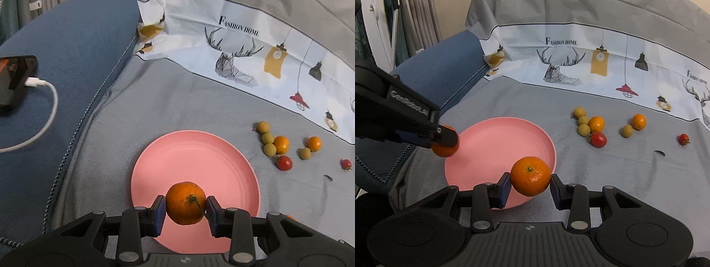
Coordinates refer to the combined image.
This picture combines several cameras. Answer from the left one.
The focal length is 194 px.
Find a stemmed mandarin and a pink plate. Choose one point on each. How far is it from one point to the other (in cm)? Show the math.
Stemmed mandarin: pixel (185, 203), depth: about 13.1 cm
Pink plate: pixel (179, 156), depth: about 31.2 cm
Gap in the image plane: about 3.1 cm
Depth gap = 31.2 - 13.1 = 18.1 cm
Straight-line distance = sqrt(gap in the image plane^2 + depth gap^2) = sqrt(3.1^2 + 18.1^2) = 18.4 cm
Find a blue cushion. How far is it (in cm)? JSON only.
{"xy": [62, 57], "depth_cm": 19.4}
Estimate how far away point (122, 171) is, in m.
0.274
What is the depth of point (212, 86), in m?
0.434
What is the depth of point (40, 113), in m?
0.159
